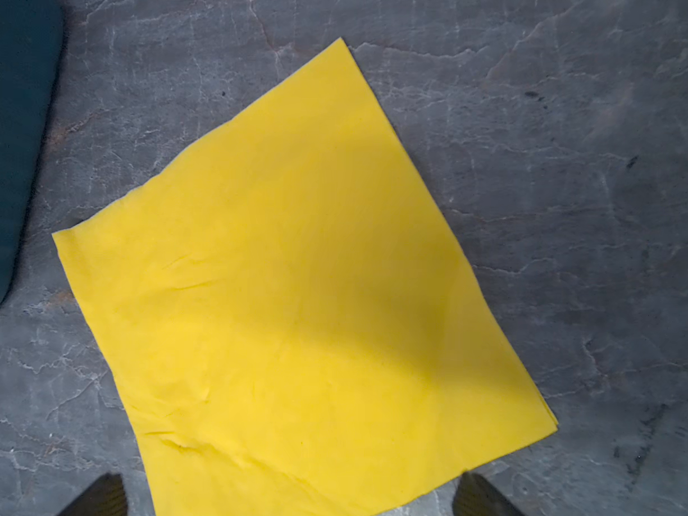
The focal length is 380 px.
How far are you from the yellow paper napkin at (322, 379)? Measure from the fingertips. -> 9.4 centimetres.
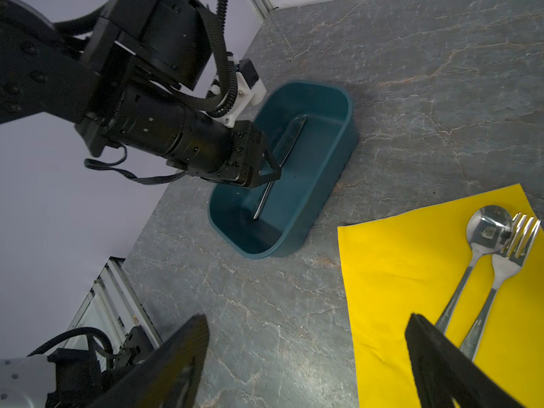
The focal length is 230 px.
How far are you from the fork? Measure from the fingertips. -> 23.0 centimetres.
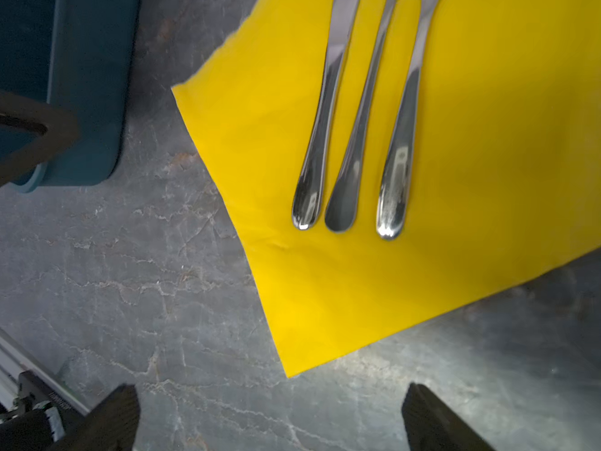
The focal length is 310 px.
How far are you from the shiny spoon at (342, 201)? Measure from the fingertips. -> 10.5 centimetres.
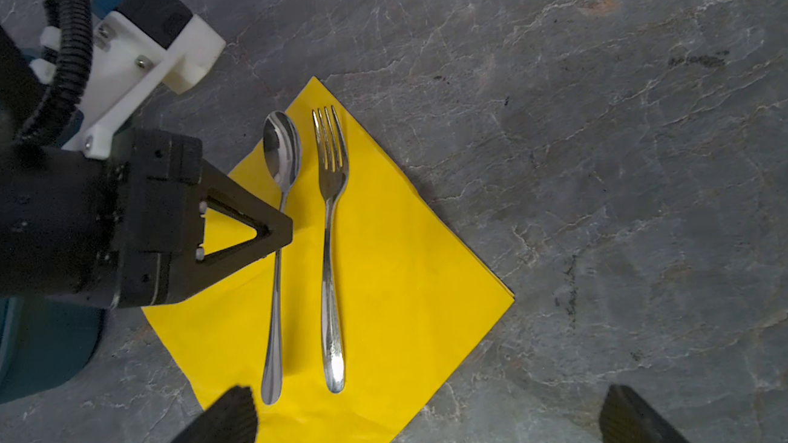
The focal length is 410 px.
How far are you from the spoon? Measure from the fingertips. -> 21.5 centimetres.
